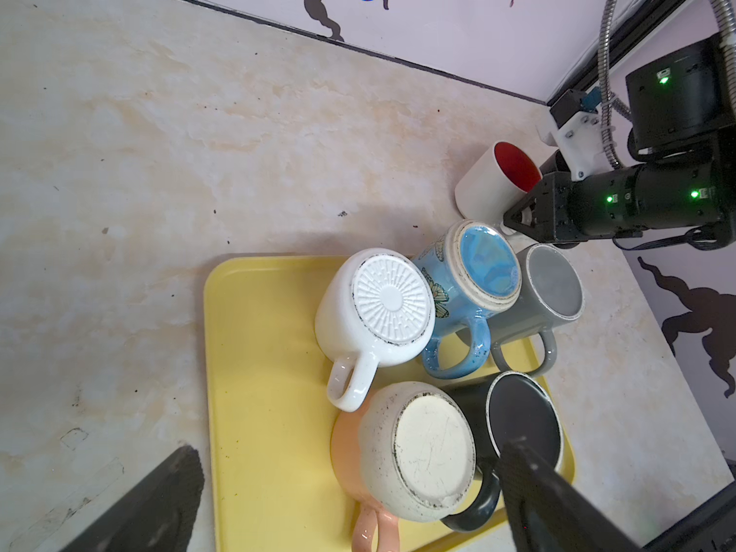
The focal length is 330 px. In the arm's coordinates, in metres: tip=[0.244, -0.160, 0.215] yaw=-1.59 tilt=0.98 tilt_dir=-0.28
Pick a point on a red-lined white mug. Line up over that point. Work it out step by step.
Red-lined white mug: at (491, 185)
Spot straight below the gripper: (254, 463)
Offset right in the image ≈ 0.253 m
Offset up in the image ≈ 0.293 m
Image right, in the arm's axes = (cos(yaw), sin(yaw)) = (cos(-1.59), sin(-1.59)) = (-0.019, -1.000)
Image up, in the arm's axes = (-sin(yaw), cos(yaw)) = (1.000, -0.019)
Move = offset right · image right + offset up · image up = 0.253 · (-0.019, -1.000) + 0.293 · (1.000, -0.019) = (0.288, -0.259) m
Target = tip + move = (0.244, -0.160) + (0.288, -0.259) = (0.532, -0.419) m
Distance to move = √(0.288² + (-0.259)²) = 0.387 m
Lined up to begin with (within 0.02 m)? 0.387 ≥ 0.02, so no
